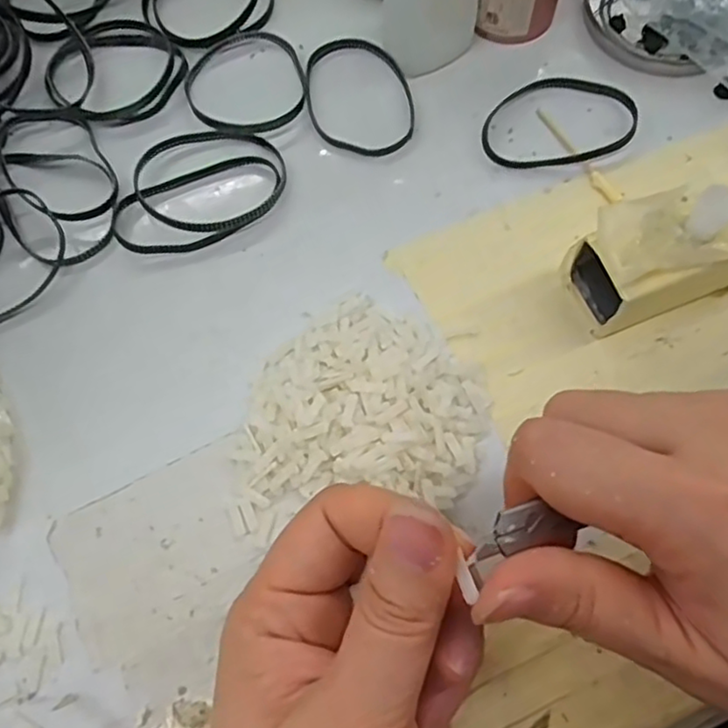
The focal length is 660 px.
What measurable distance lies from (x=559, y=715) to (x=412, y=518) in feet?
0.372

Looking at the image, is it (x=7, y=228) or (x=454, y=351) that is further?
(x=7, y=228)

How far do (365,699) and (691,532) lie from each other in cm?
8.0

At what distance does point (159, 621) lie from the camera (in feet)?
0.737

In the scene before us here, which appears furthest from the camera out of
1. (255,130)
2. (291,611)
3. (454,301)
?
(255,130)

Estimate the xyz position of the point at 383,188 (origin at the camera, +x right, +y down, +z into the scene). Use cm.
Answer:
(0.9, -7.7, 28.8)

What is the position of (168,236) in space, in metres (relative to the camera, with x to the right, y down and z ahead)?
(-0.082, -0.053, 0.276)

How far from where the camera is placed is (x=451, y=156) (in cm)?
29.3

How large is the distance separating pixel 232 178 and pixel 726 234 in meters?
0.200

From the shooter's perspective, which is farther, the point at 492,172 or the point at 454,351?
the point at 492,172

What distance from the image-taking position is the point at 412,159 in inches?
11.55

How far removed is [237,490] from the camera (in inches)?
9.40

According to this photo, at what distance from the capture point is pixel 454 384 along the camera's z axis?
0.815 feet

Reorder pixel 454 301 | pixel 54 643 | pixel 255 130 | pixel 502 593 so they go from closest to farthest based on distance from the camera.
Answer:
pixel 502 593, pixel 54 643, pixel 454 301, pixel 255 130

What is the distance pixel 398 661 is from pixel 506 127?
237 mm

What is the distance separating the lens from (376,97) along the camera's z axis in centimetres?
30.4

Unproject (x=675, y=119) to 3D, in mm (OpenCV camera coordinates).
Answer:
(142, -112, 300)

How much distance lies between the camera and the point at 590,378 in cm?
25.3

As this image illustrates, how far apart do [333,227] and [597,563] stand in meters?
0.176

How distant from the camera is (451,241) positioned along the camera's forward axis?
27.8 centimetres

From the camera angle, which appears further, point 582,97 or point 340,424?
point 582,97

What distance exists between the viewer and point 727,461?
0.480 ft

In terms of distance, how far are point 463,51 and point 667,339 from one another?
6.51 inches
